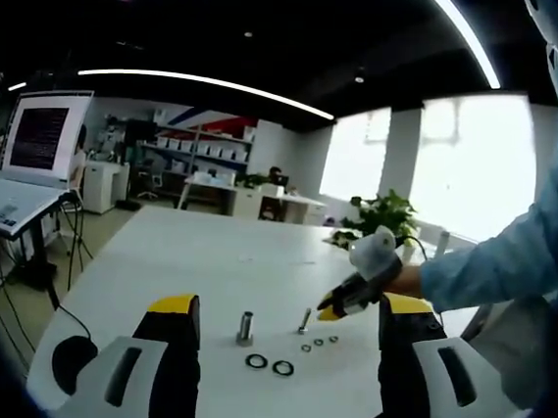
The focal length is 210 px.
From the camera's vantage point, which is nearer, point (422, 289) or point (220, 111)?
point (422, 289)

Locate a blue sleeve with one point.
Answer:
(508, 260)

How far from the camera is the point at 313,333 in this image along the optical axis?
0.365m

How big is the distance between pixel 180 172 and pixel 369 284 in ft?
18.366

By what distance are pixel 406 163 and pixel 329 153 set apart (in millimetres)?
2257

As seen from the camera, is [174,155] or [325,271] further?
[174,155]

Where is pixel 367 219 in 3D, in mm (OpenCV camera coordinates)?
(460, 58, 1014)

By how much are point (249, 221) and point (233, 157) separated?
469.8 cm

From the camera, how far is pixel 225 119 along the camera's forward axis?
5429mm

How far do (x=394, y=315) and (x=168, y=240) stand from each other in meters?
0.735

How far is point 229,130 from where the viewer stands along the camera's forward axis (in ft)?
18.092

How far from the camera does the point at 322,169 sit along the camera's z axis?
191.20 inches

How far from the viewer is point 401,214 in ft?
3.195

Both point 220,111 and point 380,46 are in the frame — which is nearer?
point 380,46

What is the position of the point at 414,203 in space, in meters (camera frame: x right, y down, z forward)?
(1.882, -0.075, 2.449)

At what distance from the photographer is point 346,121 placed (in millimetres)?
4269

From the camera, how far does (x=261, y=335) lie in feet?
1.107

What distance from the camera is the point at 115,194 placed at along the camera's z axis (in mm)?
3010
